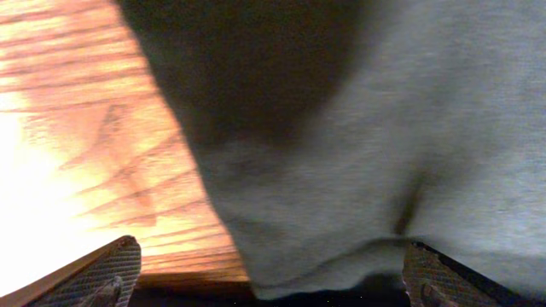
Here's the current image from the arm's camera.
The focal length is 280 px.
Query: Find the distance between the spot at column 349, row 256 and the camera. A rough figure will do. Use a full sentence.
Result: The spot at column 349, row 256 lies at roughly 117 mm from the camera.
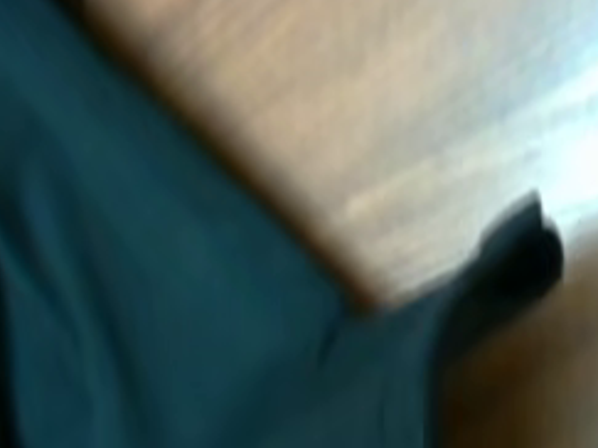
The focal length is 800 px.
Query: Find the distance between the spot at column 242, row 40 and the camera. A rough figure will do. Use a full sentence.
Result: The spot at column 242, row 40 lies at roughly 325 mm from the camera.
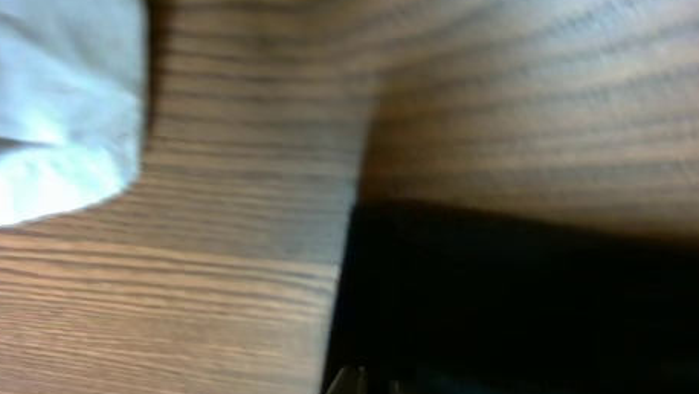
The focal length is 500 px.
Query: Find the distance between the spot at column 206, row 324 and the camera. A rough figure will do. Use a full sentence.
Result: The spot at column 206, row 324 lies at roughly 229 mm from the camera.
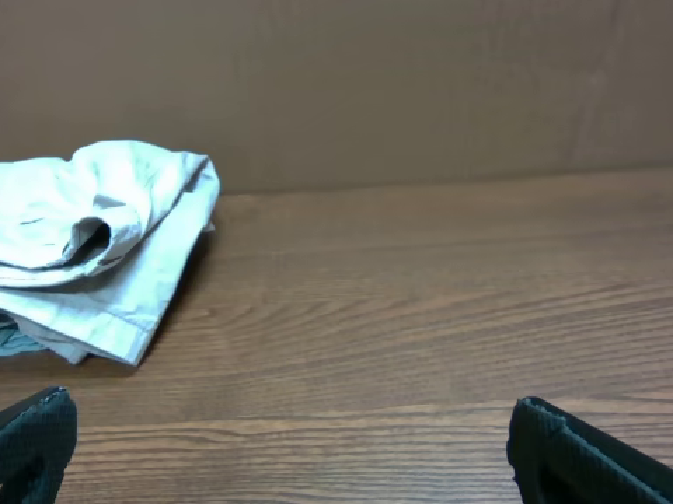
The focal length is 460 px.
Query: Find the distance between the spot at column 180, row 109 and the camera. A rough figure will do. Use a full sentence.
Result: The spot at column 180, row 109 lies at roughly 547 mm from the camera.
